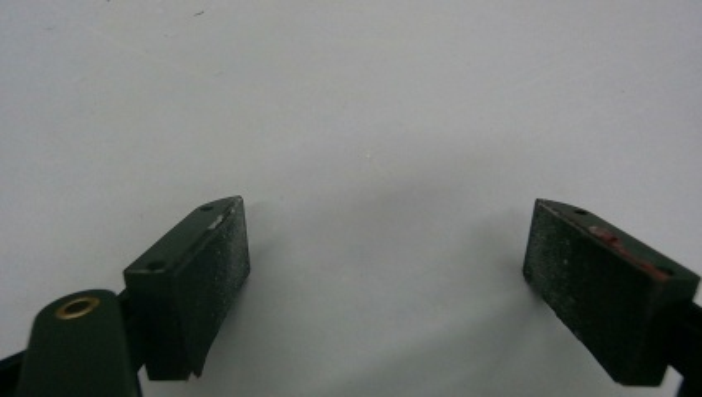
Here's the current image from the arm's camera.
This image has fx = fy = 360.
Query: Depth to the spot at (366,86), please. Answer in a sentence.
Result: The camera's distance to the spot at (366,86) comes out to 142 mm.
Query: Say the depth of the spot at (269,55). Answer in a sentence.
Result: The camera is separated from the spot at (269,55) by 151 mm.
Query: Distance, the spot at (366,86) to the spot at (325,366)? Answer in a sentence.
Result: The actual distance between the spot at (366,86) and the spot at (325,366) is close to 101 mm.
Query: please estimate depth for the spot at (325,366)
Answer in a sentence.
Result: The distance between the lens and the spot at (325,366) is 96 mm.
Query: From the camera, how far is the spot at (274,308)? Answer in a sentence.
Result: The spot at (274,308) sits 103 mm from the camera.
Query: Camera distance of the spot at (371,212)? Answer in a sentence.
Result: Looking through the camera, the spot at (371,212) is about 116 mm away.
Query: Tell me the distance from the viewpoint to the spot at (449,349). Answer in a sentence.
Result: The picture puts the spot at (449,349) at a depth of 97 mm.
Query: Determine whether the spot at (123,285) is positioned at a distance of less than 160 mm from the camera.
Result: Yes
